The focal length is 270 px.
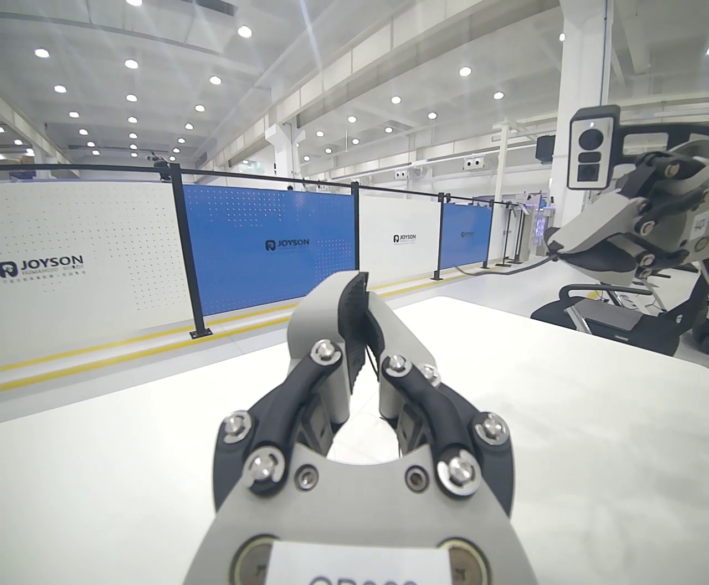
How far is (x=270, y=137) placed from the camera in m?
5.572

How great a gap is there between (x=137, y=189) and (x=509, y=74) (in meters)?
5.849

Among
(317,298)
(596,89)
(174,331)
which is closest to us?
(317,298)

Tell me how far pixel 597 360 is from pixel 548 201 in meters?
4.376

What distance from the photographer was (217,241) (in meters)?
1.735

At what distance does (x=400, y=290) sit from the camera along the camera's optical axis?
3065mm

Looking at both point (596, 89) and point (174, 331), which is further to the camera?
point (596, 89)

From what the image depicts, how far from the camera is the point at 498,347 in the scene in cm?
50.3

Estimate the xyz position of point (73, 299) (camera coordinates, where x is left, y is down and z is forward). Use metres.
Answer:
(1.621, 0.043, 1.398)

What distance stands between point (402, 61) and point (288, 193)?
14.684 feet

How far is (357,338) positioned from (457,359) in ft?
1.282

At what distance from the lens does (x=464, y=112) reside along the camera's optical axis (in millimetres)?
5253

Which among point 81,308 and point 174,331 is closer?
point 81,308

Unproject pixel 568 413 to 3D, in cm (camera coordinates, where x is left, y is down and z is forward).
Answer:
(-26.5, 15.5, 32.3)

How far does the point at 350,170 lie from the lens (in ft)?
19.953

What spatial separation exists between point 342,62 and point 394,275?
4.356 metres

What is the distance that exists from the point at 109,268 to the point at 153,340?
543 mm

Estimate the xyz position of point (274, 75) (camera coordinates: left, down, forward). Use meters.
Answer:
(1.581, -3.971, 4.672)

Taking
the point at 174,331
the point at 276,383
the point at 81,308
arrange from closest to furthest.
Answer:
the point at 276,383 → the point at 81,308 → the point at 174,331

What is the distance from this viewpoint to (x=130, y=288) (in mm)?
1527

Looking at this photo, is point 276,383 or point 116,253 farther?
point 116,253

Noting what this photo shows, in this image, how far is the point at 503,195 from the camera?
16.244 feet

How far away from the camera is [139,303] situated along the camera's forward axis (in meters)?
1.575
